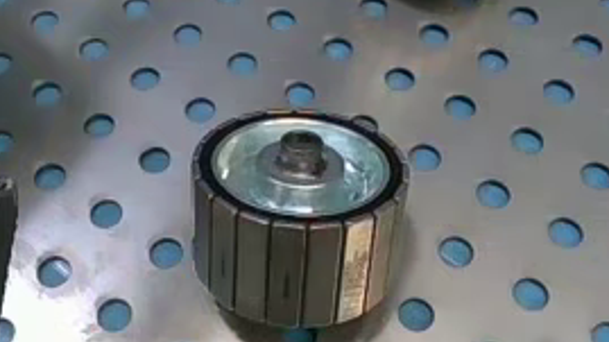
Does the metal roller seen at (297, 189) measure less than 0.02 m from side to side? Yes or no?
No.
